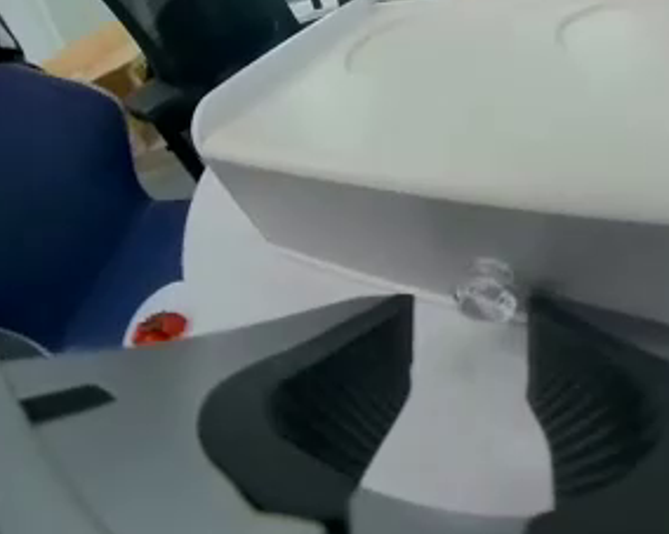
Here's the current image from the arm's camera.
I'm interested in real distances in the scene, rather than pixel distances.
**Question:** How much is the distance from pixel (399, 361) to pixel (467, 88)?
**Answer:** 8.5cm.

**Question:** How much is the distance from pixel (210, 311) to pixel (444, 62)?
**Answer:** 15.8cm.

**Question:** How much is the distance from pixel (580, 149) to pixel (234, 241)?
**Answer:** 18.7cm.

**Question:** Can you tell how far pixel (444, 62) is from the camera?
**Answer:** 10.8cm.

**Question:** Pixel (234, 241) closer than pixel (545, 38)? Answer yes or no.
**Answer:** No.

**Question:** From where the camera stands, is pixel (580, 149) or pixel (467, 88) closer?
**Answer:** Pixel (580, 149).

